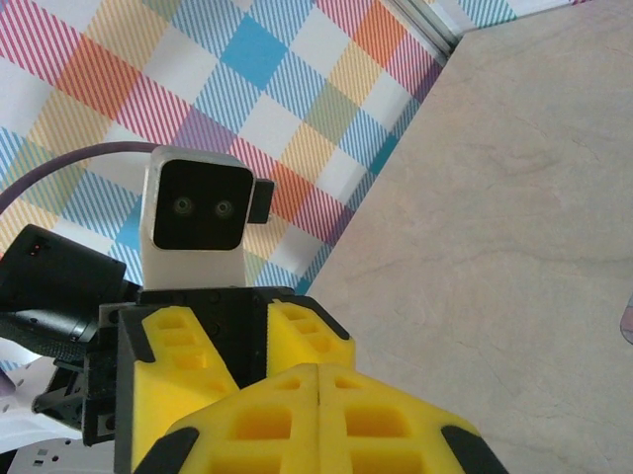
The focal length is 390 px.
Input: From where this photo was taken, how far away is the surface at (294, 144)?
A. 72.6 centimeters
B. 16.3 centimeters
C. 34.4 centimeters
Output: A. 72.6 centimeters
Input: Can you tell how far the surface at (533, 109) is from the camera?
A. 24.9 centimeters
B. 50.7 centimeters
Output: B. 50.7 centimeters
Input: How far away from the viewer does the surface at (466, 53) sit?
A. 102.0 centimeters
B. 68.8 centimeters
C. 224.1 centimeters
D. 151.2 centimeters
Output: B. 68.8 centimeters
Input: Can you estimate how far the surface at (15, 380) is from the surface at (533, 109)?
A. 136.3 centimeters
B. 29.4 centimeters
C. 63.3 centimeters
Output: C. 63.3 centimeters
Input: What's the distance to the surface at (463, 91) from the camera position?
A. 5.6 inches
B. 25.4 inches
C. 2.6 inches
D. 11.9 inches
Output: B. 25.4 inches
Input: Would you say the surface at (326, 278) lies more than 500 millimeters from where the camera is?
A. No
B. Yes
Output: B. Yes
